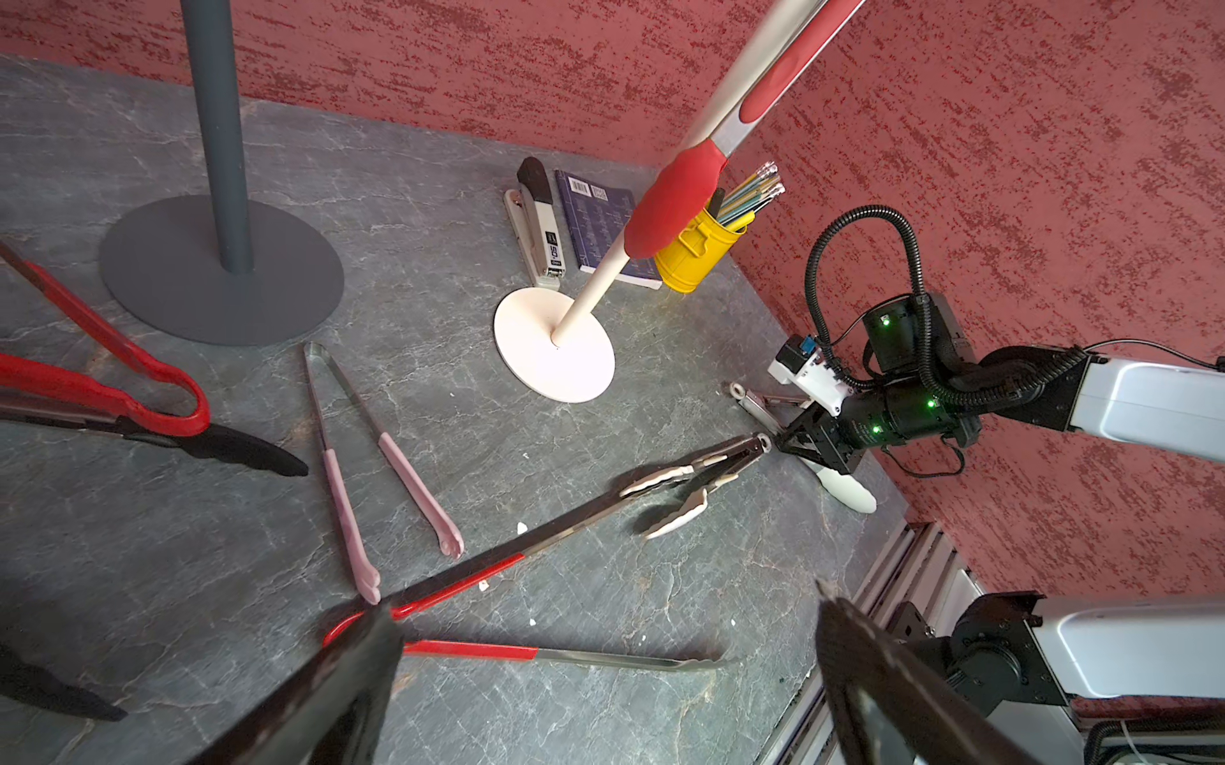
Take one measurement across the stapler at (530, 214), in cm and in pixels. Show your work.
Actual size ≈ 14.4 cm
Endpoints: (521, 164), (544, 287)
Size in the image = √((544 − 521)² + (287 − 164)²) = 125 px
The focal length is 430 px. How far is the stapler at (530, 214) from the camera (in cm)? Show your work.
Depth = focal length × actual size / size in the image = 430 × 14.4 / 125 = 49.5 cm
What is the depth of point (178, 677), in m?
0.21
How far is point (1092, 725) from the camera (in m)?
0.60
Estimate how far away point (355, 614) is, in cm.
25.4
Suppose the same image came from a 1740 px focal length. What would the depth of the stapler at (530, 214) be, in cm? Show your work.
Depth = focal length × actual size / size in the image = 1740 × 14.4 / 125 = 200.4 cm
